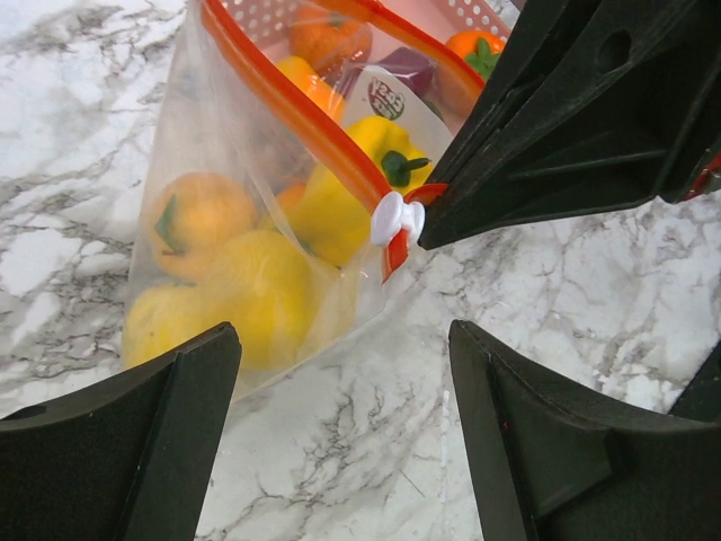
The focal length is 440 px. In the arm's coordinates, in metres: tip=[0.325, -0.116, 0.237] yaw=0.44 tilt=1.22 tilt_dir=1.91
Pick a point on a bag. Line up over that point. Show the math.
Bag: pixel (311, 115)
Going straight down, the gripper lands at: (278, 388)
Gap right in the image ≈ -0.018 m (as if seen from straight overhead; perspective puts the point's pixel right of the landing spot)
Gap up in the image ≈ 0.058 m
Image right, in the arm's axes = (cos(yaw), sin(yaw)) = (cos(0.44), sin(0.44)) = (0.905, 0.426)
Image up, in the arm's axes = (-sin(yaw), cos(yaw)) = (-0.426, 0.905)
Move = gap right × image right + gap up × image up = -0.018 × (0.905, 0.426) + 0.058 × (-0.426, 0.905) = (-0.041, 0.045) m
New position = tip + move = (0.325, -0.116) + (-0.041, 0.045) = (0.284, -0.071) m
Length of the move = √((-0.041)² + 0.045²) = 0.061 m
Already lined up (within 0.02 m)? 0.061 ≥ 0.02, so no
